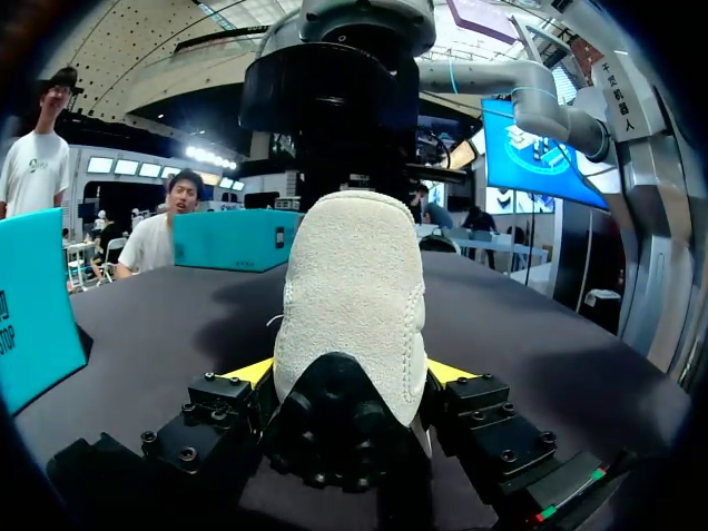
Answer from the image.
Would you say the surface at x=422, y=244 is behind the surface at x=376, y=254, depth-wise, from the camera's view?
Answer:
yes
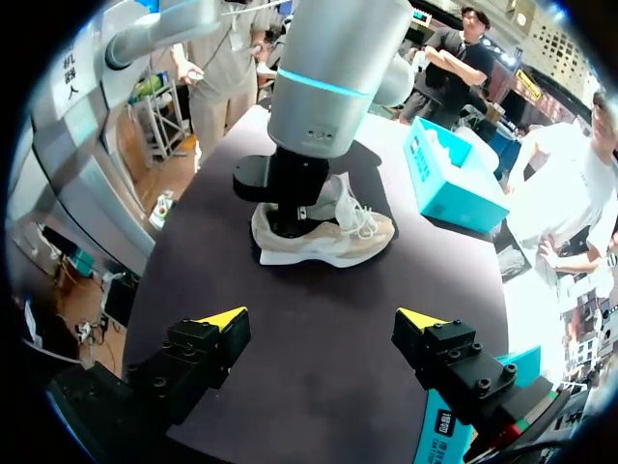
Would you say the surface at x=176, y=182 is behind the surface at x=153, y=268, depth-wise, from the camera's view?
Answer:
yes
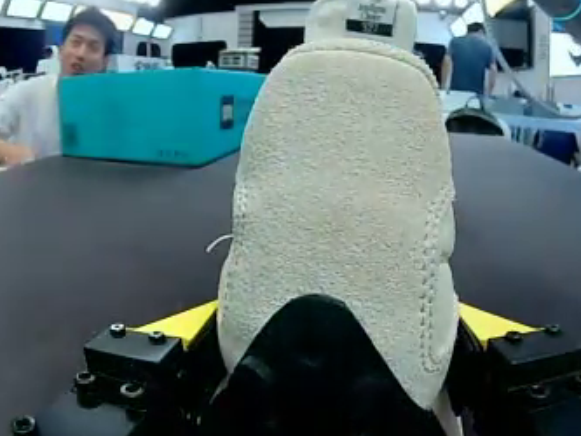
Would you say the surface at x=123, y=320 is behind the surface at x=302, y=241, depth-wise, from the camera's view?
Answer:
yes
